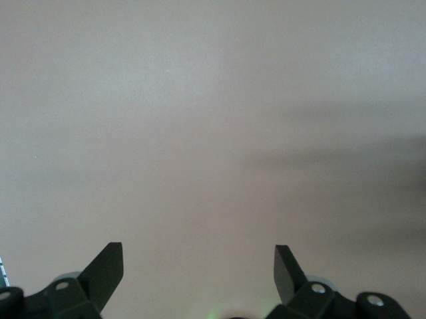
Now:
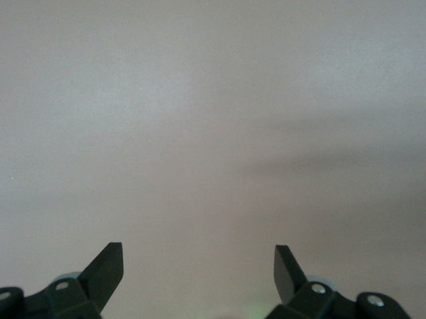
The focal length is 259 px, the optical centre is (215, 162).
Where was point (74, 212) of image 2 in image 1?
[93, 194]
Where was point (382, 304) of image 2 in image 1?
on the gripper
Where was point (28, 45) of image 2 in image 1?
[54, 19]
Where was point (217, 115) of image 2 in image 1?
[247, 103]
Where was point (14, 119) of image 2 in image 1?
[38, 96]
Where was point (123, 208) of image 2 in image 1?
[143, 194]
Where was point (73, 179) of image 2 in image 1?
[94, 162]
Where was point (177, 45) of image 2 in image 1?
[209, 25]
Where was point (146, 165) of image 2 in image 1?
[169, 152]
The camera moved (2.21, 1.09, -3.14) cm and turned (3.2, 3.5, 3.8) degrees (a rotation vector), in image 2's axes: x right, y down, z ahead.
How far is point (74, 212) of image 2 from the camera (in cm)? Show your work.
Same point in image 1: (93, 194)
Lens distortion: small
Without the rotation = (93, 194) rotated by (-3.2, -3.5, -3.8) degrees = (75, 219)
Disparity in y = 219 - 212 = 7 px, too small to triangulate
Estimated depth ≈ 62.4 cm
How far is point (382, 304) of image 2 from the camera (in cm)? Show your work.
Same point in image 1: it moves with the camera, so can't triangulate
Estimated depth ≈ 9.2 cm
